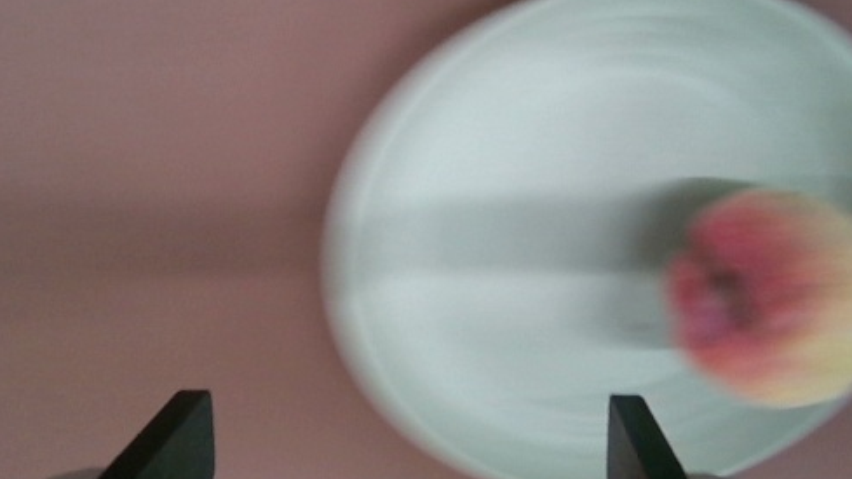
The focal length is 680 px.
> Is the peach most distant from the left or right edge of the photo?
left
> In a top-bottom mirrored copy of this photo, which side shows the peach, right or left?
right
